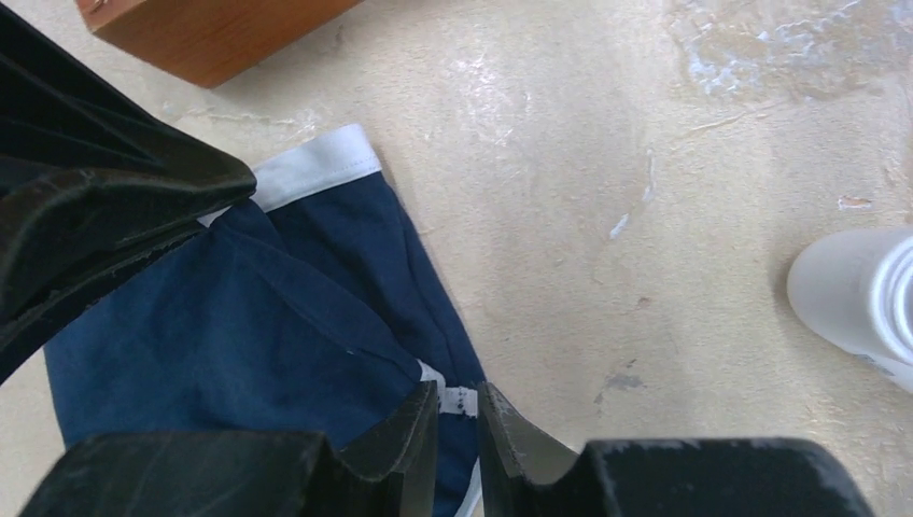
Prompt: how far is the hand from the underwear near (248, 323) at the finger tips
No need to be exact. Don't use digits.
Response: Eight centimetres.

